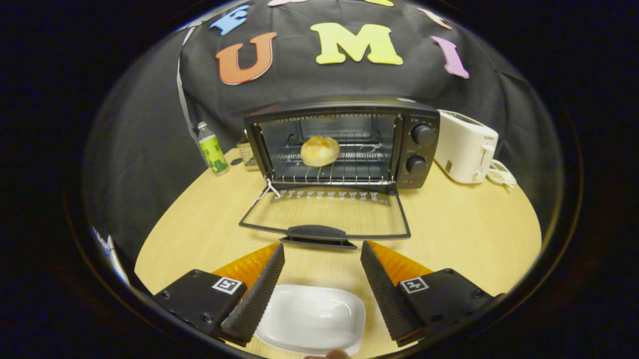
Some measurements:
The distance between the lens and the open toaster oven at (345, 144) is 42 centimetres.
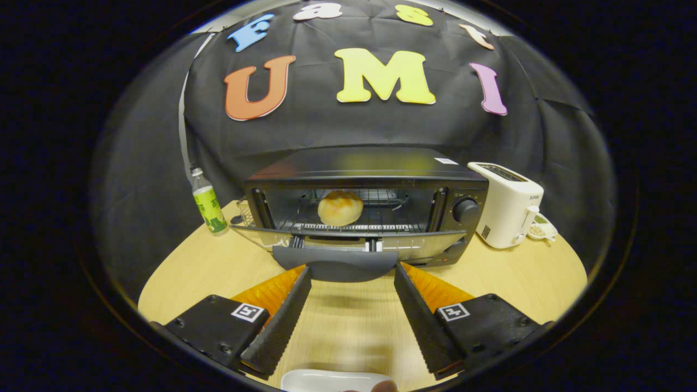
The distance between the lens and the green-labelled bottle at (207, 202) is 35 centimetres.
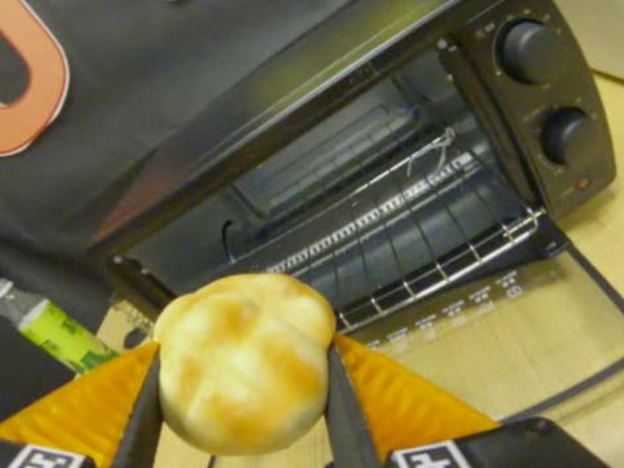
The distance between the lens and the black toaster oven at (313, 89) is 20 centimetres.
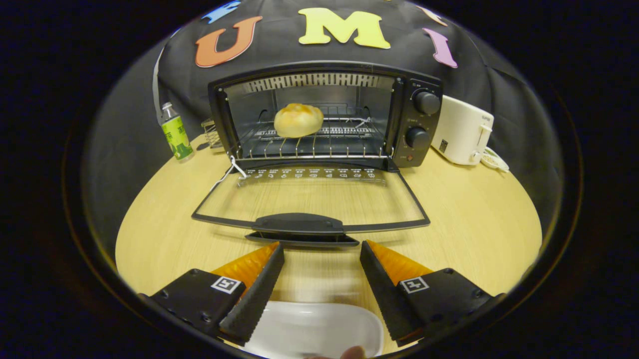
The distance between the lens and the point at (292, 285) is 13 centimetres.
